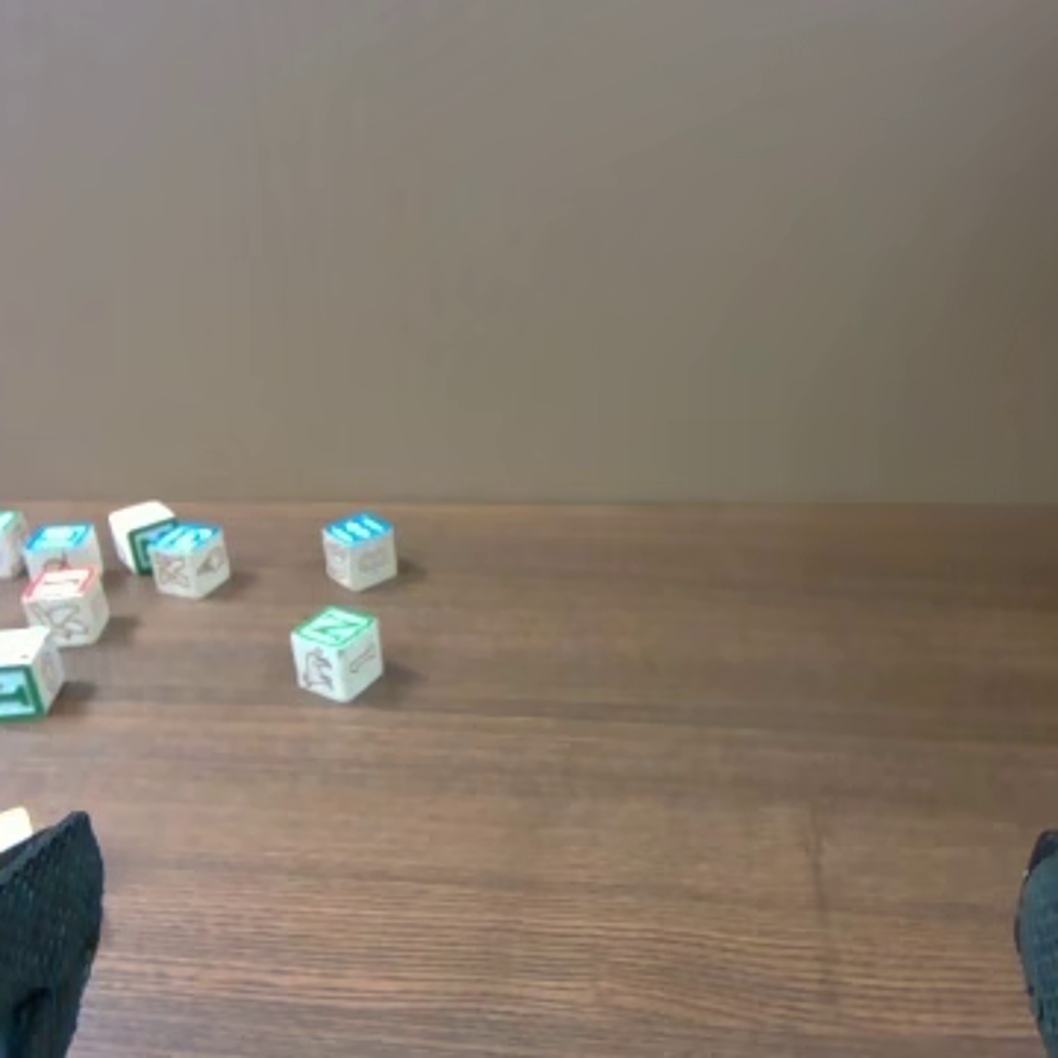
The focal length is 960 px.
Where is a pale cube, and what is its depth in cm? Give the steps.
Pixel: (339, 636)
Endpoints: (330, 608), (345, 701)
Span in pixels = √((345 − 330)² + (701 − 608)²) = 94 px
Actual span ≈ 4.3 cm
Depth = focal length × actual span / span in pixels = 960 × 4.3 / 94 = 43.9 cm
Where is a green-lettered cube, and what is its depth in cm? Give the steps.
Pixel: (13, 671)
Endpoints: (9, 629), (18, 720)
Span in pixels = √((18 − 9)² + (720 − 629)²) = 91 px
Actual span ≈ 4.1 cm
Depth = focal length × actual span / span in pixels = 960 × 4.1 / 91 = 43.3 cm
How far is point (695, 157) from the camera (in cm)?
54.1
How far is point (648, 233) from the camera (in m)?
0.56
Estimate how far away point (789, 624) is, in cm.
47.9
